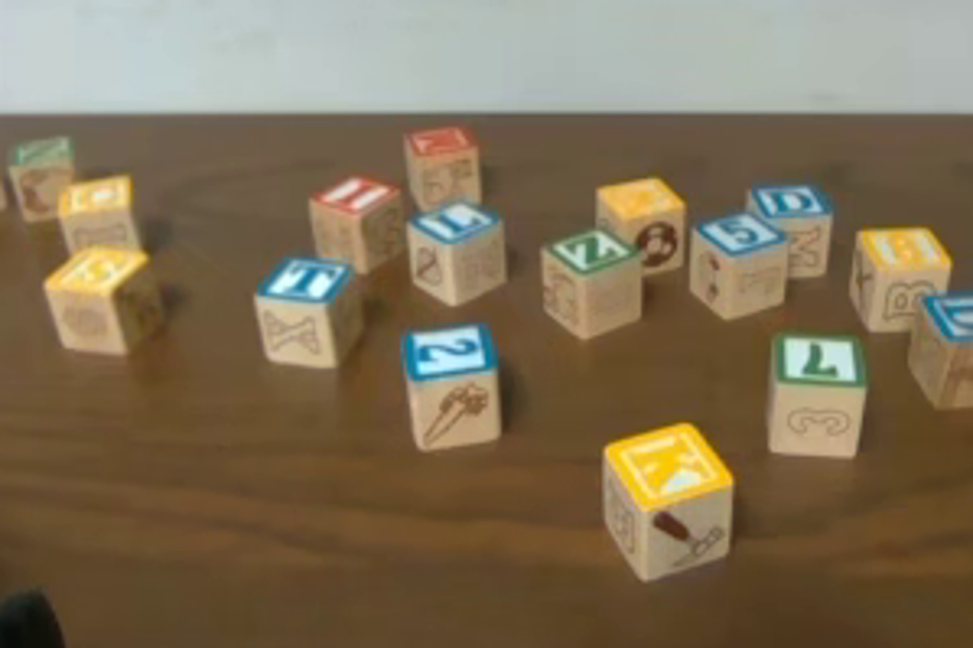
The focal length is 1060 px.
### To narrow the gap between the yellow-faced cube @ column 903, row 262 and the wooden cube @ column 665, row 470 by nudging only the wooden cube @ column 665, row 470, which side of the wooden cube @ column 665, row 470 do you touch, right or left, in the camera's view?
left

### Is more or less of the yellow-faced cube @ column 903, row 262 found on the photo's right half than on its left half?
more

